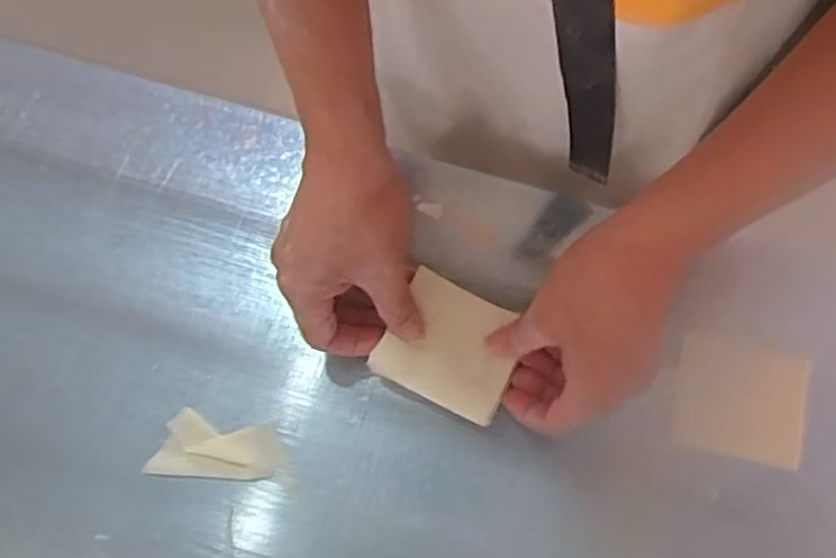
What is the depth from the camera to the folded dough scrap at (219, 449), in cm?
47.2
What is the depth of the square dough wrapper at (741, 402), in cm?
48.0
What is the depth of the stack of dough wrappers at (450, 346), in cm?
47.6
